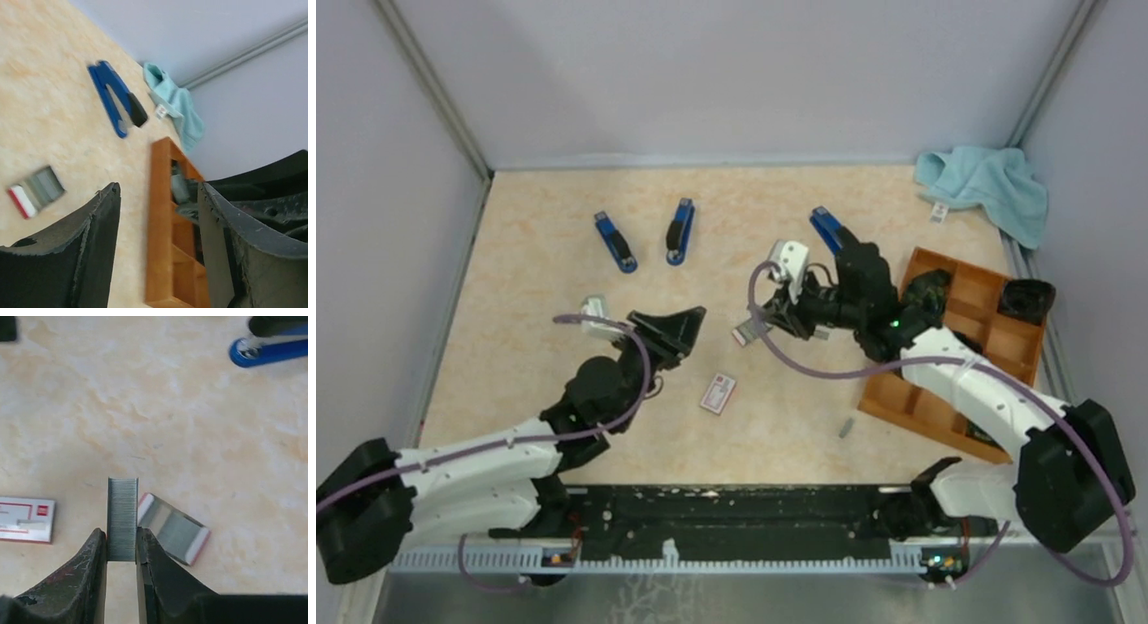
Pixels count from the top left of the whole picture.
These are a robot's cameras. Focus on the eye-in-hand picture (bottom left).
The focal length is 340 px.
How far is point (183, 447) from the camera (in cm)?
35.2
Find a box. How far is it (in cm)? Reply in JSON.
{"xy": [15, 519], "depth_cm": 30.8}
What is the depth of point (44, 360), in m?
0.376
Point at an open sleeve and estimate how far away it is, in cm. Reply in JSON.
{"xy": [175, 527], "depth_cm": 31.8}
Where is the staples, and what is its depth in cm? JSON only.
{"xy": [121, 505], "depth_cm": 14.1}
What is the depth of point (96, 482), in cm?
33.5
